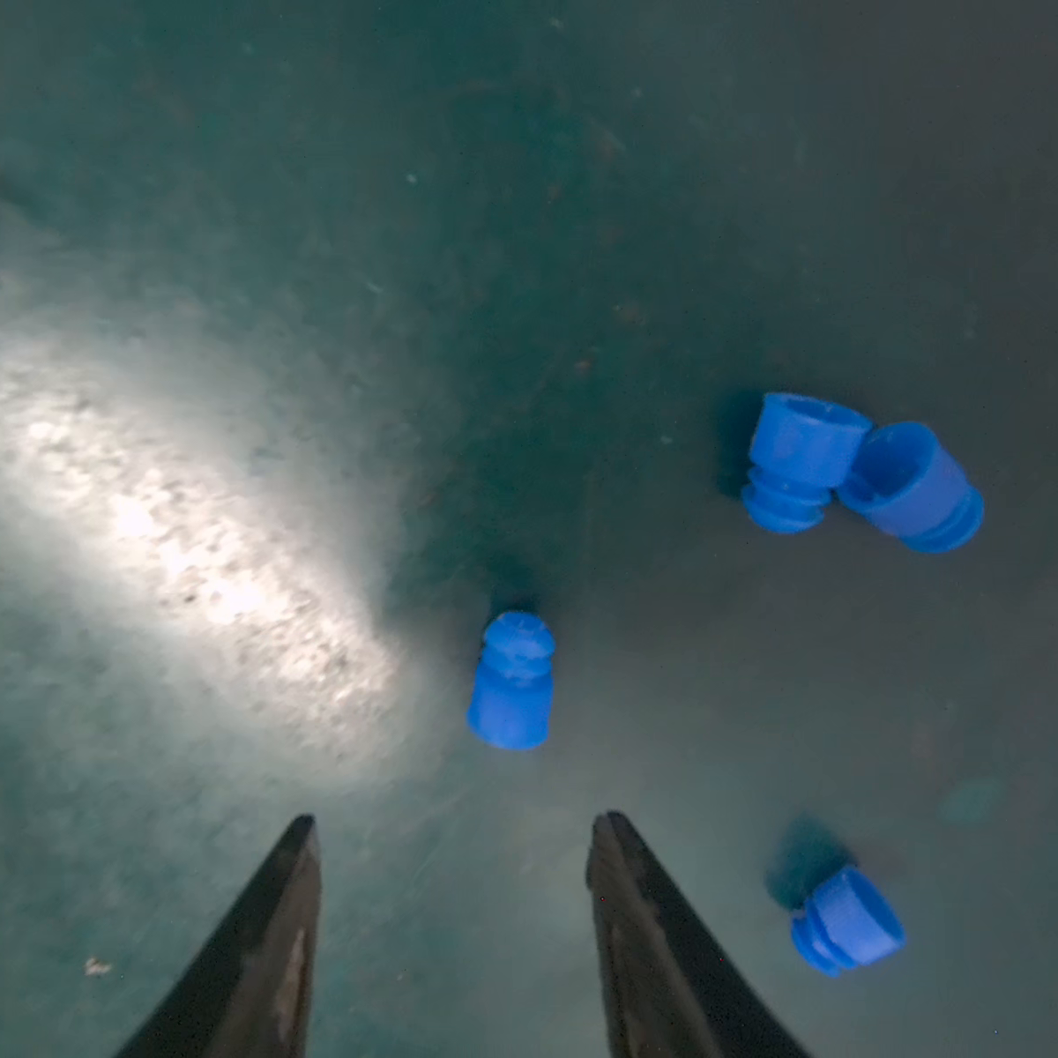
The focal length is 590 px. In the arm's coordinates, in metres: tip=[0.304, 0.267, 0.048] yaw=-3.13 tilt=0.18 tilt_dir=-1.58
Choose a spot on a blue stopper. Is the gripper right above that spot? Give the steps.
Blue stopper: at (512, 677)
Where the gripper would land: (451, 720)
Error right in the image ≈ 0.011 m
Error up in the image ≈ 0.018 m
Image right, in the arm's axes = (cos(yaw), sin(yaw)) = (cos(-3.13), sin(-3.13)) = (-1.000, -0.012)
Image up, in the arm's axes = (-sin(yaw), cos(yaw)) = (0.012, -1.000)
Move = error right × image right + error up × image up = 0.011 × (-1.000, -0.012) + 0.018 × (0.012, -1.000) = (-0.011, -0.018) m
Target = tip + move = (0.304, 0.267) + (-0.011, -0.018) = (0.293, 0.249) m
Distance to move = √((-0.011)² + (-0.018)²) = 0.021 m
Lined up (within 0.02 m)? 0.021 ≥ 0.02, so no
